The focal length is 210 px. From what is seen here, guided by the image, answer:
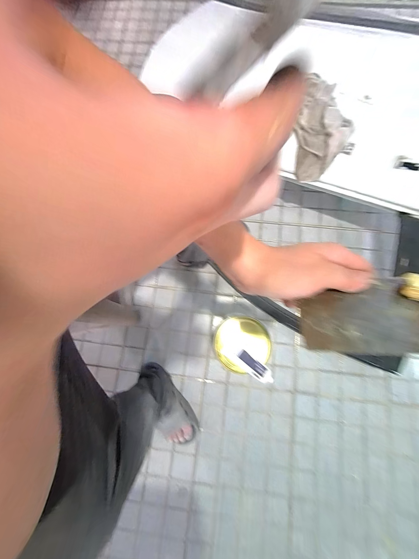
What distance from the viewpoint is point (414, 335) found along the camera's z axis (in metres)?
0.170

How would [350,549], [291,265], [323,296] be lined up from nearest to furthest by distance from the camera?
1. [291,265]
2. [323,296]
3. [350,549]

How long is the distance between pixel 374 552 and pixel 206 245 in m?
1.082

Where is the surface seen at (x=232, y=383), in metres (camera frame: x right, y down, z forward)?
(0.081, 0.364, 0.732)

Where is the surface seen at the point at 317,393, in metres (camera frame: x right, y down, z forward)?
(0.369, 0.392, 0.718)

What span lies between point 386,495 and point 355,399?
0.283 meters

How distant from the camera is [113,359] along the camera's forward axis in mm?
768

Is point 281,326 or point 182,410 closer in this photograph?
point 182,410

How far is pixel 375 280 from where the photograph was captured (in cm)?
20.5

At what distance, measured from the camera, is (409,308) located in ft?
0.603

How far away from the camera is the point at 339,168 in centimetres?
67.9

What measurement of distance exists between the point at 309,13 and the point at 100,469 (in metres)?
1.626

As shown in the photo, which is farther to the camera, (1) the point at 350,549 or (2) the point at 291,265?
(1) the point at 350,549

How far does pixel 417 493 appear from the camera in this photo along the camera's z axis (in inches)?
25.85

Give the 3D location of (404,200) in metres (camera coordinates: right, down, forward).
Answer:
(0.600, -0.243, 0.643)

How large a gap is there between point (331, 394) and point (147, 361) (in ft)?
2.125

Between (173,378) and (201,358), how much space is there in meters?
0.120

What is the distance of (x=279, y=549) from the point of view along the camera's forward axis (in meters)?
0.642

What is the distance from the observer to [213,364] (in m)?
0.744

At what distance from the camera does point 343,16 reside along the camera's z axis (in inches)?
34.74

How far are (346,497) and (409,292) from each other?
864 millimetres

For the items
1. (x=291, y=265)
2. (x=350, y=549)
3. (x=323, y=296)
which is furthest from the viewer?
(x=350, y=549)

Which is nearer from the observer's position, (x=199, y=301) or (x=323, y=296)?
(x=323, y=296)
